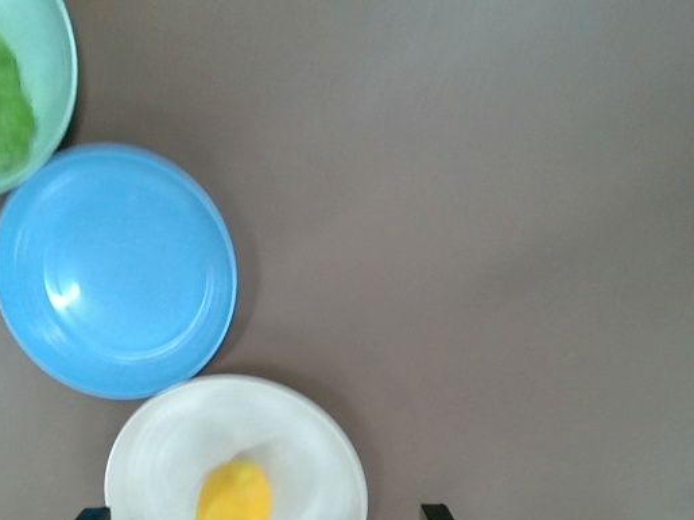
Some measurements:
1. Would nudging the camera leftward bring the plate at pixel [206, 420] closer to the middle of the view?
yes
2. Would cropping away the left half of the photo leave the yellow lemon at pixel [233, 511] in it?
no
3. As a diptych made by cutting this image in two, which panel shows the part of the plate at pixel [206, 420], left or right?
left
